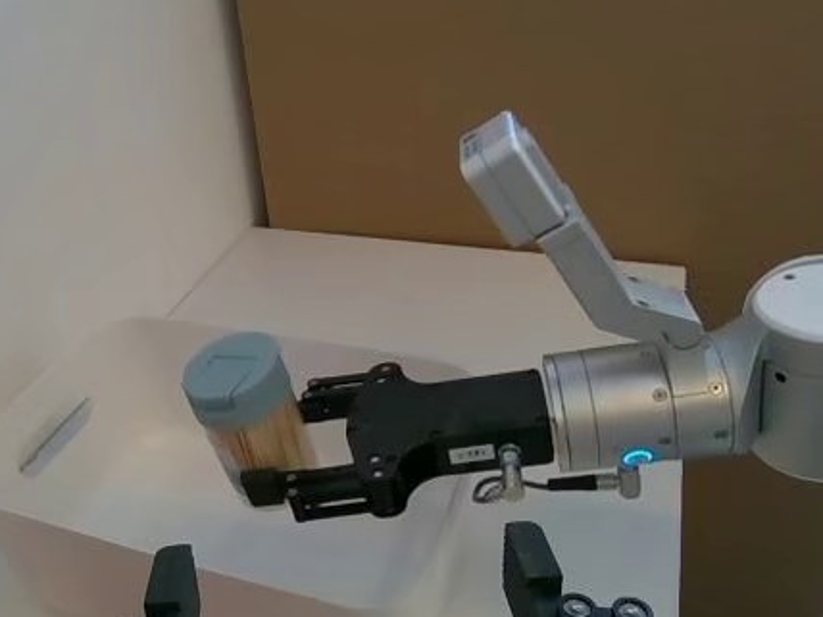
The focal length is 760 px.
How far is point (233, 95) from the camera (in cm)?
89.3
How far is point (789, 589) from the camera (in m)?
0.978
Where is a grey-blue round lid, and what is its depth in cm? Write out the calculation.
Pixel: (235, 379)
Endpoints: (188, 397), (283, 365)
Size in pixels = sqrt((283 - 188)^2 + (397 - 365)^2) = 100 px
Real size: about 4.8 cm
Distance = focal length * real size / size in pixels = 760 * 4.8 / 100 = 36.5 cm
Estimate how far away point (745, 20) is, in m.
0.653
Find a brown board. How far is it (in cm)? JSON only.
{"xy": [706, 31], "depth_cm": 66.8}
